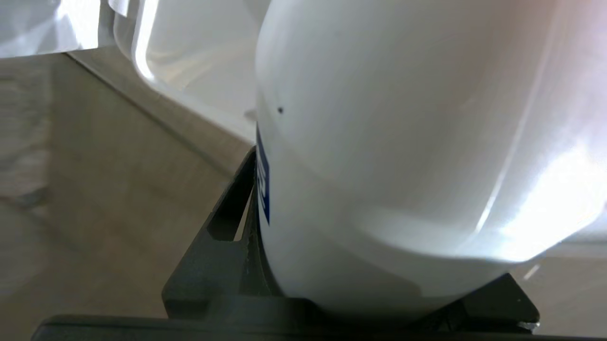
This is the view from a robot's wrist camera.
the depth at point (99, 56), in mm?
652 mm.
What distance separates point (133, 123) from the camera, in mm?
695 mm.
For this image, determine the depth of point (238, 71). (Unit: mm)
240 mm.
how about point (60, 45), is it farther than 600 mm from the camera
No.
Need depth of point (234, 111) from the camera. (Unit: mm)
264 mm.
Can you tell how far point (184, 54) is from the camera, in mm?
242 mm.
